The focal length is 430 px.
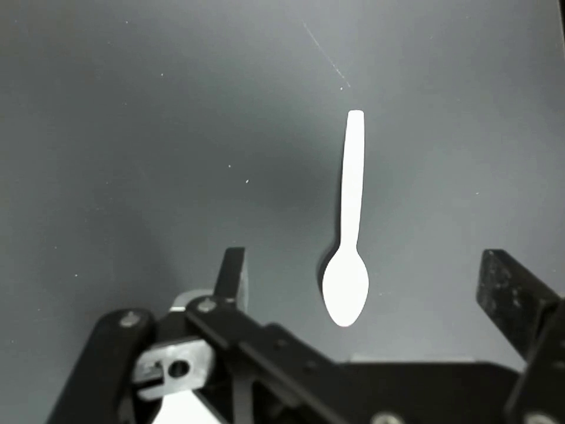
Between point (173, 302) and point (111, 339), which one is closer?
point (111, 339)

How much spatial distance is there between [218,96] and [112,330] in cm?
20.6

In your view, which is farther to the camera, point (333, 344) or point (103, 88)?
point (333, 344)

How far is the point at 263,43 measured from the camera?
10.83 inches

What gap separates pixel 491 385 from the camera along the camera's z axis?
0.292 feet

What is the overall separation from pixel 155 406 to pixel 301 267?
19.6cm

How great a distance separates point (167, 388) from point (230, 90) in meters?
0.208

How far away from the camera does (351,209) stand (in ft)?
0.962

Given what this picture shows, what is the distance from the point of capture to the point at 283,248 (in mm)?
302

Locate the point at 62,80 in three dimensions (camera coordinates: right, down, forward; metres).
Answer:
(-0.141, -0.084, 0.278)

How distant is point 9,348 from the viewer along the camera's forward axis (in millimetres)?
315

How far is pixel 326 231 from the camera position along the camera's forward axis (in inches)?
11.79

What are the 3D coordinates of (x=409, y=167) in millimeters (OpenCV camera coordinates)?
(86, -30, 292)

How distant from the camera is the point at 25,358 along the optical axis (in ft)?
1.039

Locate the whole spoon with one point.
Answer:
[345,288]

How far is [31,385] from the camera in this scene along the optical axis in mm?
321

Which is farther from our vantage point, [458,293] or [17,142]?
[458,293]

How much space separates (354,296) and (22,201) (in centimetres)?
23.6
